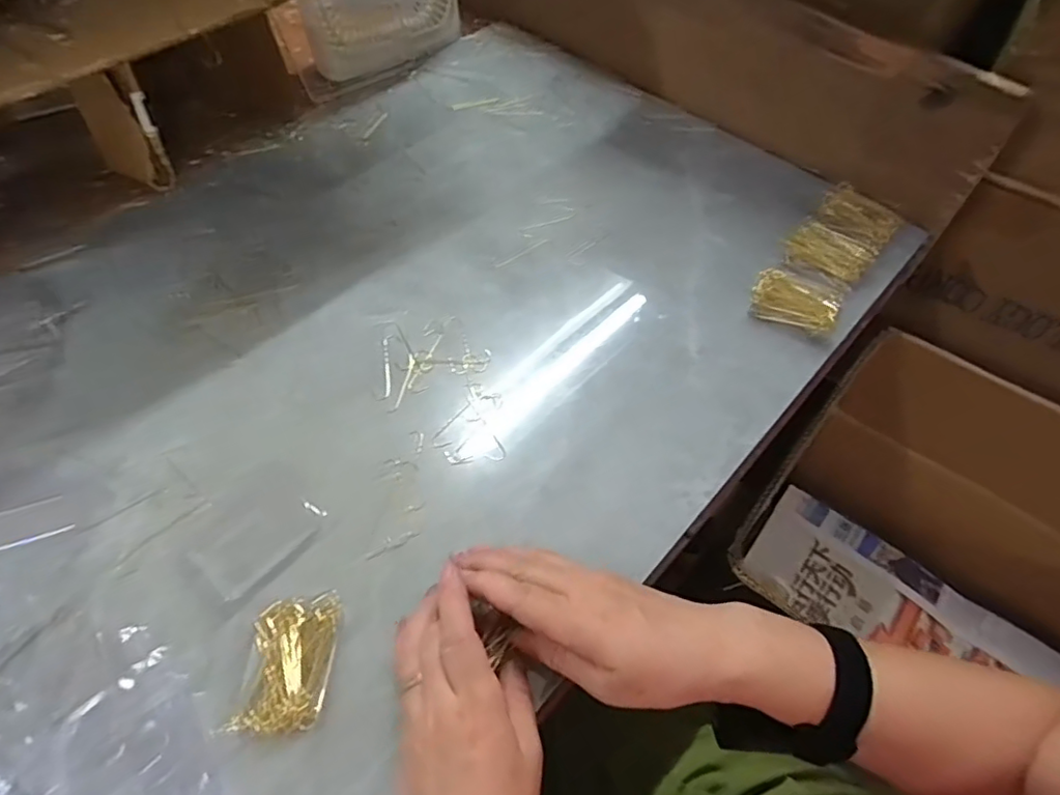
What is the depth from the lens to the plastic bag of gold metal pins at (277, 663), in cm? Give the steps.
Edge pixels: (307, 598), (268, 736)
True span across the view ≈ 8.4 cm
Span in the image = √((307 - 268)² + (736 - 598)²) = 143 px
Focal length ≈ 610 px
Distance from the camera = focal length · true span / span in the image = 610 · 8.4 / 143 = 35.8 cm
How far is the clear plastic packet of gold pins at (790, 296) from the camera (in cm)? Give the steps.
Edge pixels: (751, 288), (839, 314)
True span across the view ≈ 7.9 cm
Span in the image = √((839 - 751)² + (314 - 288)²) = 92 px
Distance from the camera = focal length · true span / span in the image = 610 · 7.9 / 92 = 52.4 cm
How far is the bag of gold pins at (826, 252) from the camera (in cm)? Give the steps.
Edge pixels: (789, 235), (868, 270)
True span across the view ≈ 7.9 cm
Span in the image = √((868 - 789)² + (270 - 235)²) = 86 px
Distance from the camera = focal length · true span / span in the image = 610 · 7.9 / 86 = 56.0 cm
